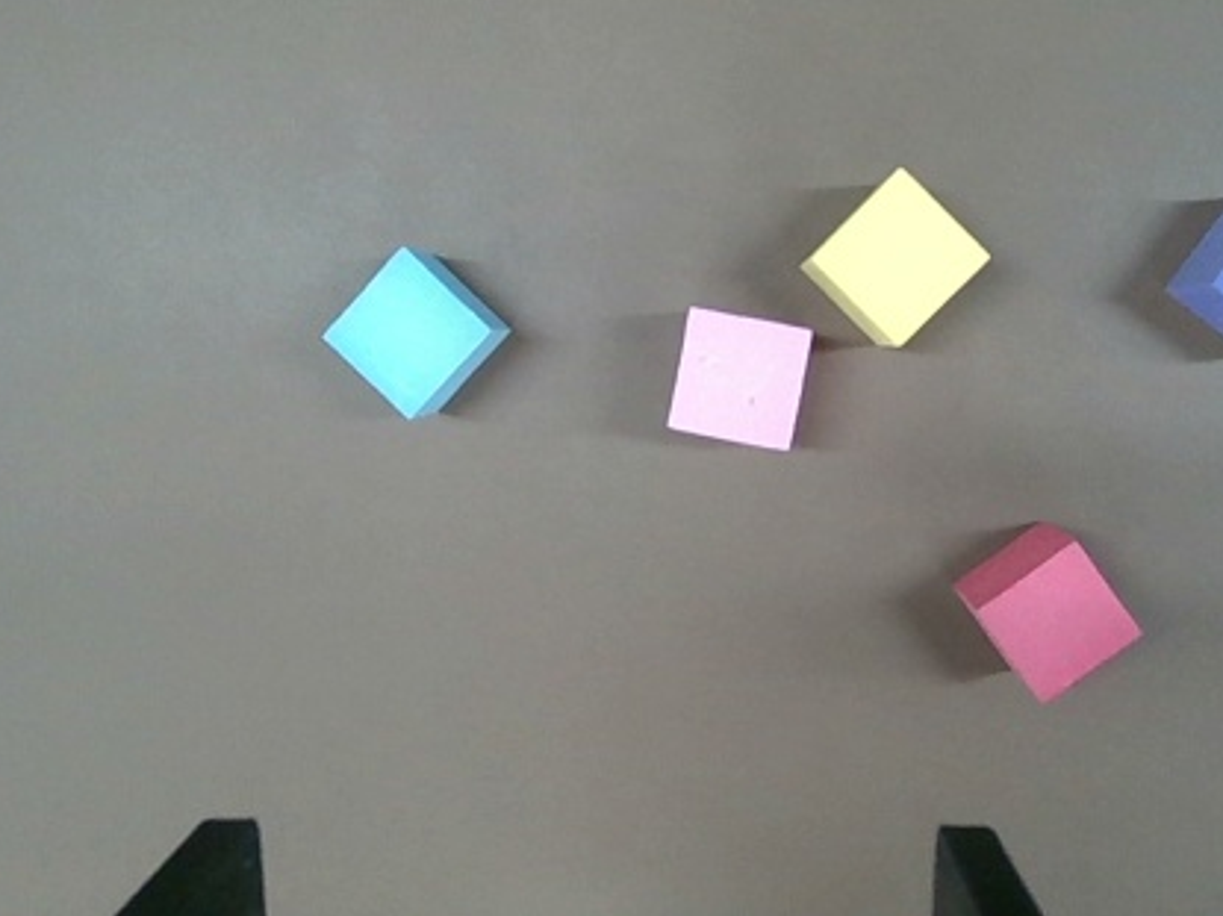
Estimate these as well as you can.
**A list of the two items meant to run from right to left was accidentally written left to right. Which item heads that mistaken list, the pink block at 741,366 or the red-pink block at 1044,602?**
the pink block

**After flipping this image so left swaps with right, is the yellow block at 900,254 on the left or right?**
left

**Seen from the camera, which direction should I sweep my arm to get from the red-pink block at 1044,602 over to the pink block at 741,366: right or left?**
left

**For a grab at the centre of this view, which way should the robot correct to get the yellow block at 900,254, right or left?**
right

